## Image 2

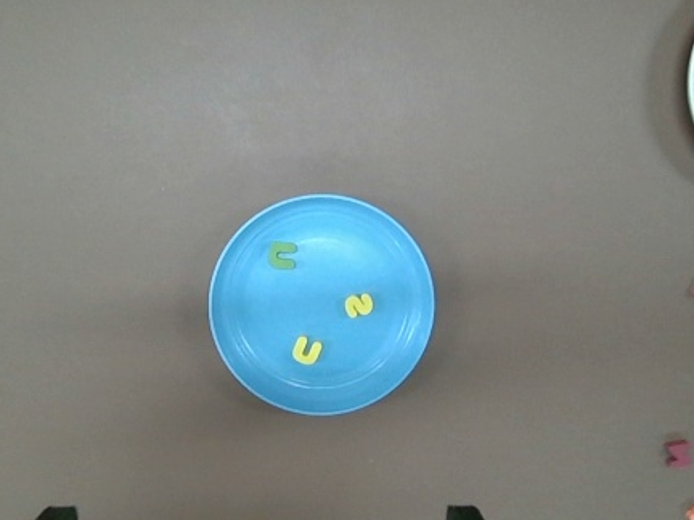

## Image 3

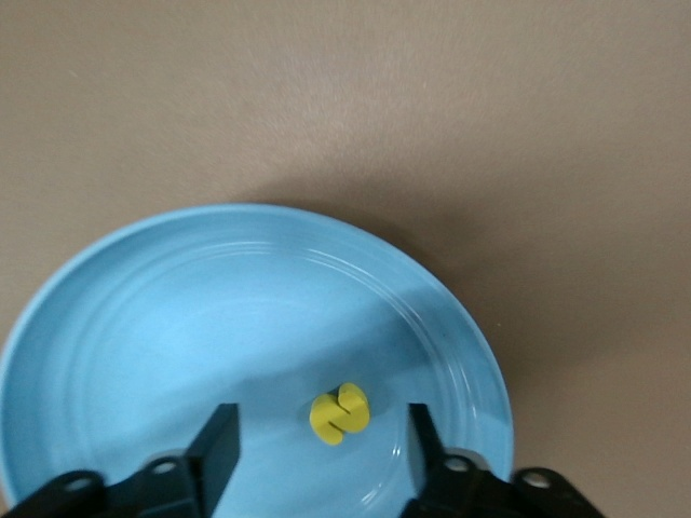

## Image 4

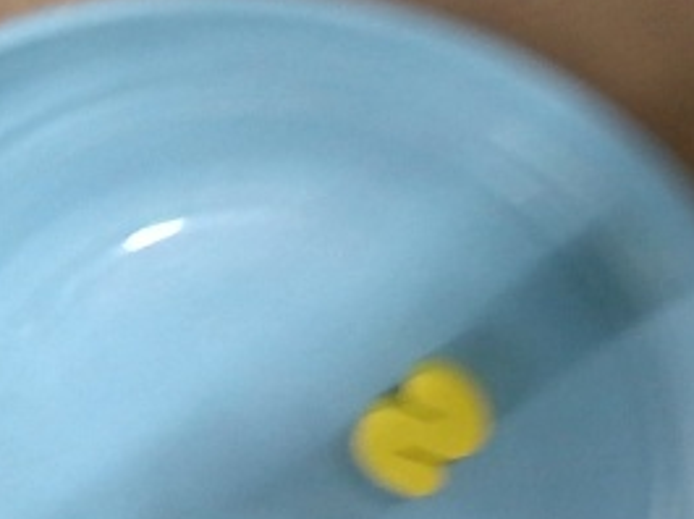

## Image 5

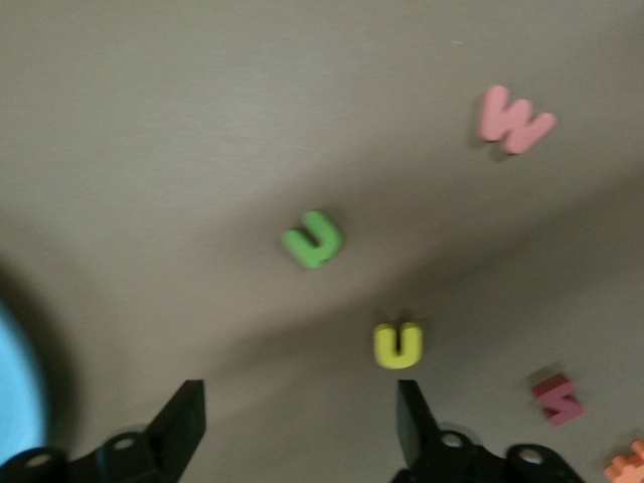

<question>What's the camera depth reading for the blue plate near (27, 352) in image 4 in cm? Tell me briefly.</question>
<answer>Roughly 19.2cm.</answer>
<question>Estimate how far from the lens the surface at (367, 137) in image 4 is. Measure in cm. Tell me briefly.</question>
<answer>17.4cm, roughly.</answer>
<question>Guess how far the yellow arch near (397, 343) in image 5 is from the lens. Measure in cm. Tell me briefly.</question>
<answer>Somewhere near 21.7cm.</answer>
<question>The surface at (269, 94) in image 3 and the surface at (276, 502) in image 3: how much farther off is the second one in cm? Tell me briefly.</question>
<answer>Estimated 3.1cm.</answer>
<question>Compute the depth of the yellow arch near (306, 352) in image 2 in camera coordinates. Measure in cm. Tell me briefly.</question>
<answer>56.4cm.</answer>
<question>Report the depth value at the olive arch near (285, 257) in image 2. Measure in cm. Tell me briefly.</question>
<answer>About 55.3cm.</answer>
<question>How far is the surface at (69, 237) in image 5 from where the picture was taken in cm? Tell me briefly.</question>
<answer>20.0cm or so.</answer>
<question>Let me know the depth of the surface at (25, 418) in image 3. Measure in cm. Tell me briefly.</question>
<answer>Somewhere near 16.1cm.</answer>
